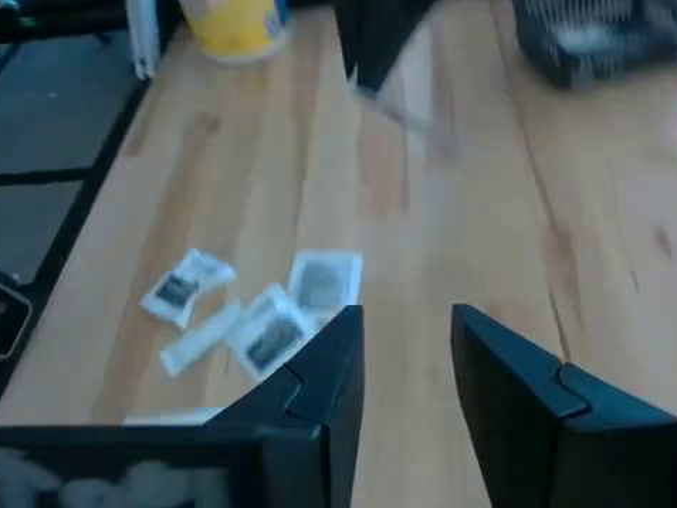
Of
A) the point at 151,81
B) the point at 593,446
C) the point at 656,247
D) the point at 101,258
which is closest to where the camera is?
the point at 593,446

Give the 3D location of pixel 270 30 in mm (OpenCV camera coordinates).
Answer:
(-71, -235, 490)

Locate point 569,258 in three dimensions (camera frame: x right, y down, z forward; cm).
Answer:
(15.7, 0.3, 30.2)

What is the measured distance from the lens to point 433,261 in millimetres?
320

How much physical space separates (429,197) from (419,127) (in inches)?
3.33

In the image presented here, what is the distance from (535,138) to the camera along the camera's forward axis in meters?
0.371

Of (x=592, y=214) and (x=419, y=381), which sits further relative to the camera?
(x=592, y=214)

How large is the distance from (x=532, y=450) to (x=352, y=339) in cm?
3.5

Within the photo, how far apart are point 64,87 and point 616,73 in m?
2.368

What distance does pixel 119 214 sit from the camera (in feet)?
1.320

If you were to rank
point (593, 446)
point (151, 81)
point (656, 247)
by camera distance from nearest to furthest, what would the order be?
point (593, 446) < point (656, 247) < point (151, 81)

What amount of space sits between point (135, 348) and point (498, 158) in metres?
0.305

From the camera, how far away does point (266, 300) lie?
1.057ft

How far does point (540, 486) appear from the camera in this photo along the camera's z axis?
65 millimetres

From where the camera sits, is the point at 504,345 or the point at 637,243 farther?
the point at 637,243

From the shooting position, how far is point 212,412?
28.6 cm

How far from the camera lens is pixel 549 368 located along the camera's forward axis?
0.237ft

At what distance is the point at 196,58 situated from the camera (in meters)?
0.533

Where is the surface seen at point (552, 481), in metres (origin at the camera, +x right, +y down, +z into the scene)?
(0.029, 0.031, 0.061)

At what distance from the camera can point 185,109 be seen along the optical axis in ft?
1.567

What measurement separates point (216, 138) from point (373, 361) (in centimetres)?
27.0

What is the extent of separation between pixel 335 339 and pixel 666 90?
438mm

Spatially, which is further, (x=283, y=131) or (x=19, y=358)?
(x=283, y=131)
